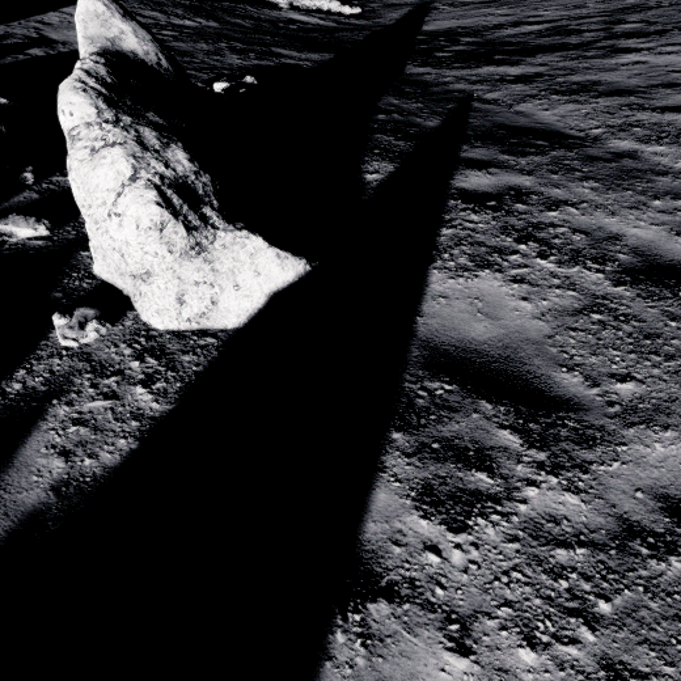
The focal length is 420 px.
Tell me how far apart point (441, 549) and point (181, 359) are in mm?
2551

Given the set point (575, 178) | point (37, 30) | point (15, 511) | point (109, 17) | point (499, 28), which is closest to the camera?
point (15, 511)

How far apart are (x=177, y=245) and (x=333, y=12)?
21765 mm

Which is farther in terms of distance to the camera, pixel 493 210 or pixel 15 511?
pixel 493 210

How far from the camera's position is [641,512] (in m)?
2.73

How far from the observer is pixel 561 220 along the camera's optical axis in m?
5.24

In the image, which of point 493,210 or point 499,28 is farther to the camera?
point 499,28

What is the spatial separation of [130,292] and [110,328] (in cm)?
45

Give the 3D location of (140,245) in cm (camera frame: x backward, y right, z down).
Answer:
(-349, -167, -78)

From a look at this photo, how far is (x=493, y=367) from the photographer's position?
11.9 feet

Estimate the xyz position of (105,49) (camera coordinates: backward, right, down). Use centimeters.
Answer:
(-386, -211, -258)

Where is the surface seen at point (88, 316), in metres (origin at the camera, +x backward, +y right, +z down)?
(-3.81, -2.35, -0.21)

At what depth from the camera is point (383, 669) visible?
83.9 inches

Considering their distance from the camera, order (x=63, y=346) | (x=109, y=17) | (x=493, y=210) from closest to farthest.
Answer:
(x=63, y=346) → (x=109, y=17) → (x=493, y=210)

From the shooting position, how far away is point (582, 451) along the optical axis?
3046 mm

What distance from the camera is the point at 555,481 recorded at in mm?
2886

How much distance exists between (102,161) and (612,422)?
4416mm

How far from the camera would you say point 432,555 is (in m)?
2.55

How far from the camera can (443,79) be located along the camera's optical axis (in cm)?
1018

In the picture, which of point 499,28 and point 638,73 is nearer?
point 638,73

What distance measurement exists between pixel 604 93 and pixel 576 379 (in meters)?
7.59

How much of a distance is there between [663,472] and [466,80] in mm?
9670

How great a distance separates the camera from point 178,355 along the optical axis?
363 centimetres
